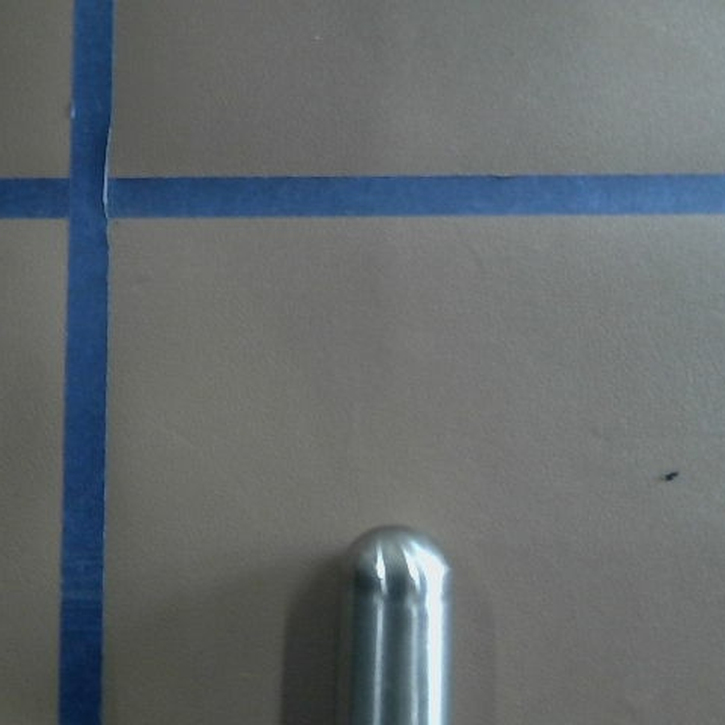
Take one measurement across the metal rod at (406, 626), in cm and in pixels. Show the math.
Actual span: about 2.2 cm
Edge pixels: (343, 626), (447, 626)
Apparent span = 447 - 343 = 104 px
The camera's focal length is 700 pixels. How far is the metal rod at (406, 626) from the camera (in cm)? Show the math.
Depth = focal length * actual span / apparent span = 700 * 2.2 / 104 = 14.8 cm
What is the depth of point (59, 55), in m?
0.171
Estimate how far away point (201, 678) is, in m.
0.160
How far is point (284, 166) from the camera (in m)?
0.169
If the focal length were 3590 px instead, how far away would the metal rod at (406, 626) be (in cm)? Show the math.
Depth = focal length * actual span / apparent span = 3590 * 2.2 / 104 = 75.9 cm
